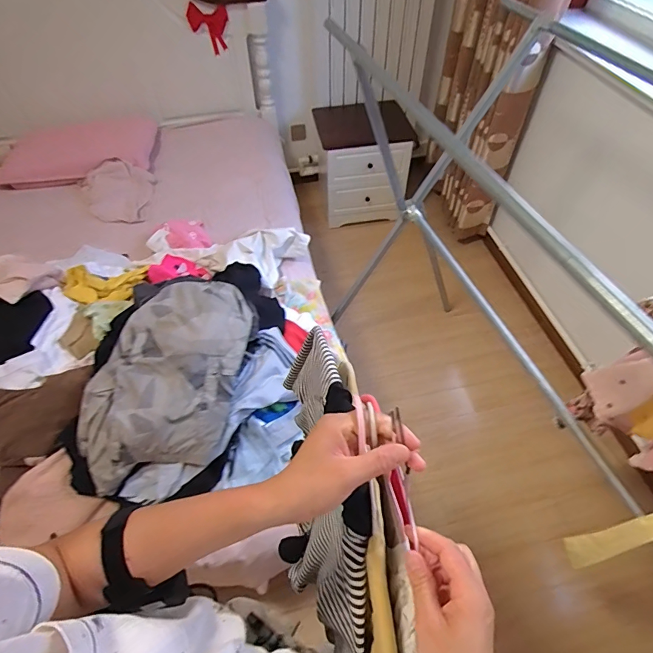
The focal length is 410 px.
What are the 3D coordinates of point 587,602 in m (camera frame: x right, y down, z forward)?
(0.802, 0.846, 1.270)

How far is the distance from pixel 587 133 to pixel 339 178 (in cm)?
105.0

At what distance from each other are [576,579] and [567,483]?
289mm

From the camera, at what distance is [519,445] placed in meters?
1.552

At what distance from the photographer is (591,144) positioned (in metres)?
1.524

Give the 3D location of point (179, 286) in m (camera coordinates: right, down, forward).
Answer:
(-0.370, -0.101, 1.041)

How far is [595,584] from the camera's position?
1282 mm

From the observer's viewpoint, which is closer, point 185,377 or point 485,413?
point 185,377

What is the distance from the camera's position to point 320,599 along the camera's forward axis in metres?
0.509

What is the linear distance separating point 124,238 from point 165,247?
0.271m

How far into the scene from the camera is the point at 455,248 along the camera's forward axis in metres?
2.289

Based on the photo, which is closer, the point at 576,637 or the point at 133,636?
the point at 133,636

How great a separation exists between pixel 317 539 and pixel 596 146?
1.669 meters

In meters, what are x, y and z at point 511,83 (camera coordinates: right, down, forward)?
(0.696, -0.913, 1.554)

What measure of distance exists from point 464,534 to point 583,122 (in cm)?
153.2

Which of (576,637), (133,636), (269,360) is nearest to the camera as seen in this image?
(133,636)

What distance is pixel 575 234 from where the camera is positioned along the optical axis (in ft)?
5.463

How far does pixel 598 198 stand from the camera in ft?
5.101

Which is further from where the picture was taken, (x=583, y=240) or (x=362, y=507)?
(x=583, y=240)

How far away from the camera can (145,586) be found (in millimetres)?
387

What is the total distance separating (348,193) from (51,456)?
1695 millimetres

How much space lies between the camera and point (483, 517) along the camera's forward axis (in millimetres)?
1406

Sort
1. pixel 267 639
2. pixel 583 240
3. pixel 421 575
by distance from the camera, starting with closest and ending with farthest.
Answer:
1. pixel 421 575
2. pixel 267 639
3. pixel 583 240
